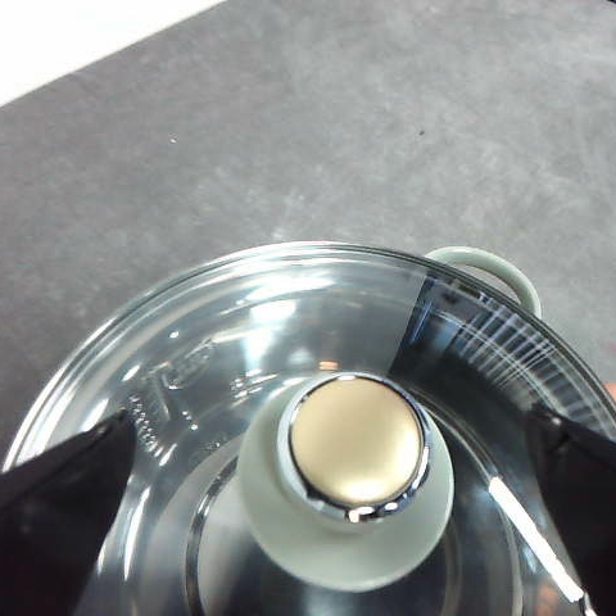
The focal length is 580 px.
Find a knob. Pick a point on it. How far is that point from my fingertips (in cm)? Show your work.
Where the fingertips would meet: at (331, 426), depth ≈ 13.3 cm
Knob: at (352, 460), depth ≈ 16.8 cm
Forward = object depth − fingertip depth = 16.8 − 13.3 = 3.5 cm
Right of the fingertips ≈ 0.6 cm
Down from the fingertips ≈ 1.7 cm
Total distance = √(forward² + right² + down²) = √(3.5² + 0.6² + 1.7²) = 3.9 cm
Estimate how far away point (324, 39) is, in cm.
62.8
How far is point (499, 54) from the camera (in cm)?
63.3
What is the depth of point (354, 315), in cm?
28.5
